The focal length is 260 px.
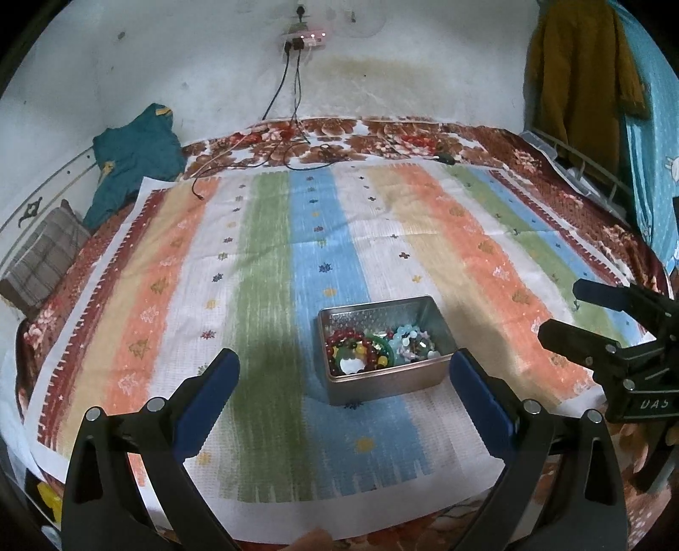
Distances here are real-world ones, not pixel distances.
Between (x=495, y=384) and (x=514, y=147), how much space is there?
130.1 centimetres

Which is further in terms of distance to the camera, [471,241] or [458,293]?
[471,241]

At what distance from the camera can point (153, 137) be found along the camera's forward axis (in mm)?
723

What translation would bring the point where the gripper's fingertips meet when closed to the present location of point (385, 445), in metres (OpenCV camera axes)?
(0.043, 0.138, 0.101)

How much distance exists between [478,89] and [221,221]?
1267mm

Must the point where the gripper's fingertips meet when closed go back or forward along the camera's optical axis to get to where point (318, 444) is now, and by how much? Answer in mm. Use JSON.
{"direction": "forward", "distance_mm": 104}

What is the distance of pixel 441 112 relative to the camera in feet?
3.194

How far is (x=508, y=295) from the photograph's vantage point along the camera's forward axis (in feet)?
1.308

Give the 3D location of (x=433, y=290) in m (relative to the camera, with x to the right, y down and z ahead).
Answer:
(0.145, 0.016, 0.405)

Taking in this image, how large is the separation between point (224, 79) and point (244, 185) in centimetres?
59.6

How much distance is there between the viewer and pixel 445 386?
283 millimetres

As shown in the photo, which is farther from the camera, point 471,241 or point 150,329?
point 471,241

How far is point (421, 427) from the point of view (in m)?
0.245

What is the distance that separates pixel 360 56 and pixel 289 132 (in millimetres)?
452

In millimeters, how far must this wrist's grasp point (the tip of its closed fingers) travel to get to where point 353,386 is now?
138

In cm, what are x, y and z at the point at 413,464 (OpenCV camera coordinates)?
(7.1, 18.8, 21.0)

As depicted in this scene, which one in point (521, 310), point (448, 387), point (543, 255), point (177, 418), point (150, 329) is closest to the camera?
point (177, 418)

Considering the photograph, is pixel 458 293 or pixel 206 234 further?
pixel 206 234

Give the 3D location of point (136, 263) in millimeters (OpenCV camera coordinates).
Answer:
(-461, -37, 445)

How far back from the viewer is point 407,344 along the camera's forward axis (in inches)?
13.12

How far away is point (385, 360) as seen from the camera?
1.006ft

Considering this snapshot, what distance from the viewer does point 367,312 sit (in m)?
0.313

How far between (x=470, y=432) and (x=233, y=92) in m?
1.250

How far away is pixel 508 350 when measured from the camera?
31.8cm

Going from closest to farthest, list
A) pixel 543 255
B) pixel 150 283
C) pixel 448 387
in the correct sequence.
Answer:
pixel 448 387 → pixel 150 283 → pixel 543 255

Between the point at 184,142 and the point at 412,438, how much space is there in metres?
1.287

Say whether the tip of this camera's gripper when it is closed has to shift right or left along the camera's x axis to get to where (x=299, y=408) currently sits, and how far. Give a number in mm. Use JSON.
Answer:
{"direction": "left", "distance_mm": 50}
